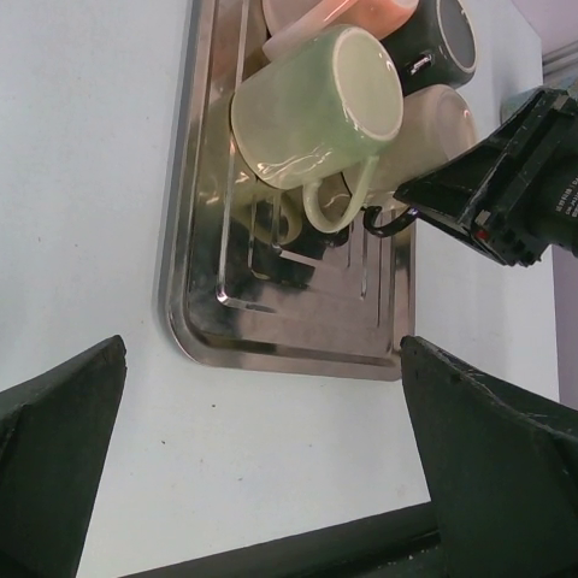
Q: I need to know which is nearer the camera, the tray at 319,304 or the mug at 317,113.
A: The mug.
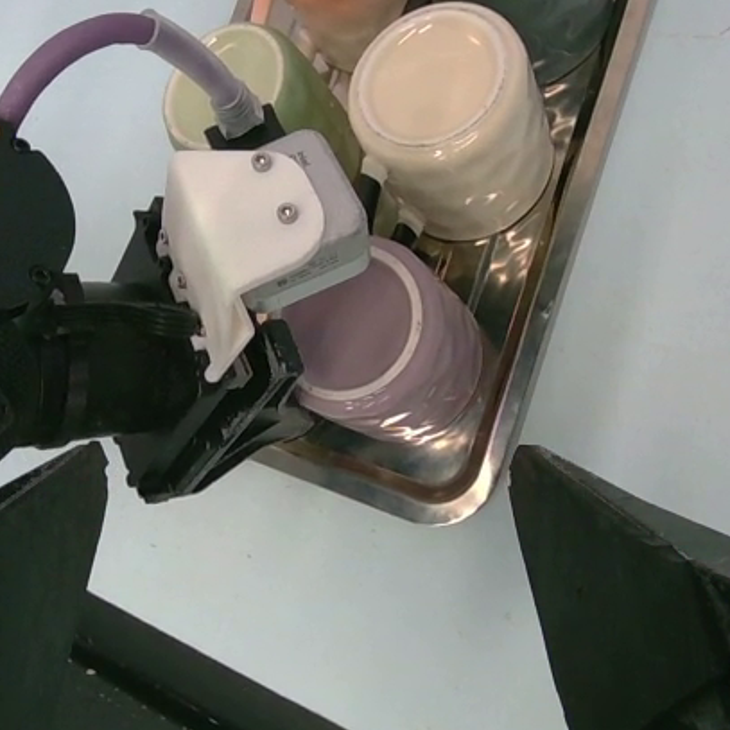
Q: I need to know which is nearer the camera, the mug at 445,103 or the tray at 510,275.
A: The mug.
